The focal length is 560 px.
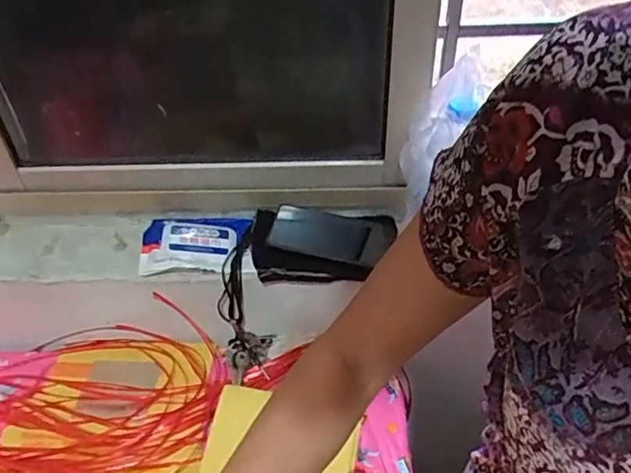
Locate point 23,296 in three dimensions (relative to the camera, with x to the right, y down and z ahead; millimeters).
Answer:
(-405, 83, 772)

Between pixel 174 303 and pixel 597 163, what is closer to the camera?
pixel 597 163

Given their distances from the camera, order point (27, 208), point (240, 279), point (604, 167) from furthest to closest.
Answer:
point (27, 208)
point (240, 279)
point (604, 167)

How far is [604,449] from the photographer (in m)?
0.28

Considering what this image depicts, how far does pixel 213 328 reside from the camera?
0.79m

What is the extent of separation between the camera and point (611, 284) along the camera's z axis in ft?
0.84

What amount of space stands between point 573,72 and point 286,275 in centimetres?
48.6

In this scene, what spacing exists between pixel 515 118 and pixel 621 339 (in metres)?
0.12

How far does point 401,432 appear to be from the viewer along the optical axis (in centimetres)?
70.4

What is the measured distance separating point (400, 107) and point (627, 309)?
475 millimetres

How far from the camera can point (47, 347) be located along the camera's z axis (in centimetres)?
83.1

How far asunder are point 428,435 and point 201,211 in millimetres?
723

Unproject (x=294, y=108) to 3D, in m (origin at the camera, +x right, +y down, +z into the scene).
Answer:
(-0.043, -0.265, 1.159)

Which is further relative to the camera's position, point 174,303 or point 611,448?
point 174,303

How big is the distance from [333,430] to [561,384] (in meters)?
0.18

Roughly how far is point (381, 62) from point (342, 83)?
0.16 meters

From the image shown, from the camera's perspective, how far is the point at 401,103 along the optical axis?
67.8 centimetres

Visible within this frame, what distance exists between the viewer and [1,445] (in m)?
0.71

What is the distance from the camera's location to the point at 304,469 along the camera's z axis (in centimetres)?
38.7

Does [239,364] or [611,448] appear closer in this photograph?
[611,448]

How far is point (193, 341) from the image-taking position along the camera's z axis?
80.8 cm

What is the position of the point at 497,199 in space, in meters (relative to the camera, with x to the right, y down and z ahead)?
(0.098, -0.020, 0.302)

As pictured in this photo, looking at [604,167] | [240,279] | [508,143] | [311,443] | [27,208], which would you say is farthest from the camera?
[27,208]
